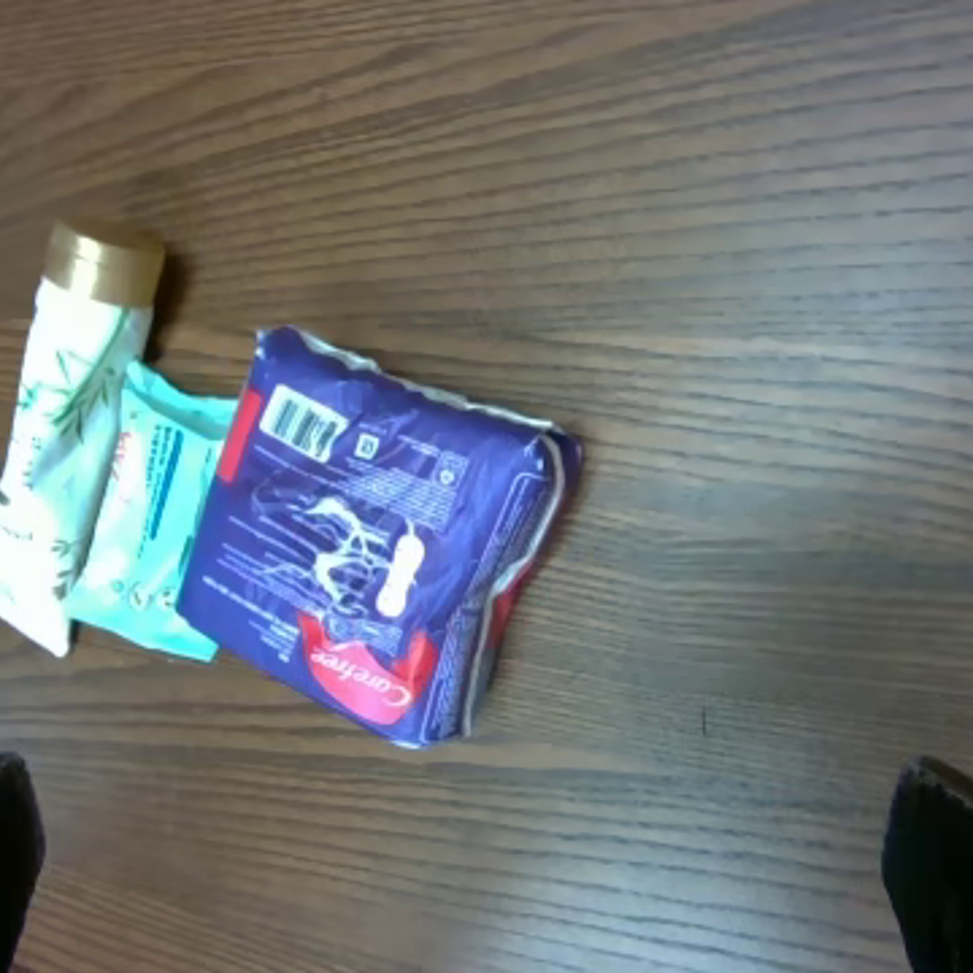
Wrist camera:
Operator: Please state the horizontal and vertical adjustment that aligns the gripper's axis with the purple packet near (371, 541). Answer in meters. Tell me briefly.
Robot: The gripper should go 0.032 m left and 0.080 m down.
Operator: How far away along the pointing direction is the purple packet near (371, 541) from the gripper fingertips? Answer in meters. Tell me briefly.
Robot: Looks like 0.207 m.
